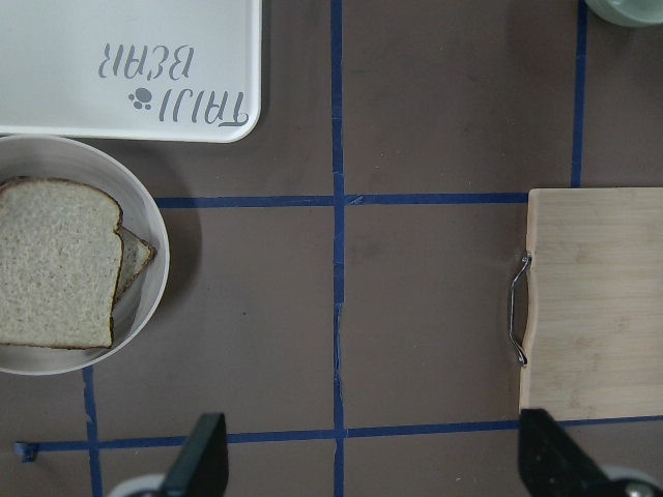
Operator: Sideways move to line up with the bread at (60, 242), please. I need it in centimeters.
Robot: Left 24.4 centimeters
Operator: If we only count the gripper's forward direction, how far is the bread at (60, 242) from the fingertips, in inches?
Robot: 9.9 inches
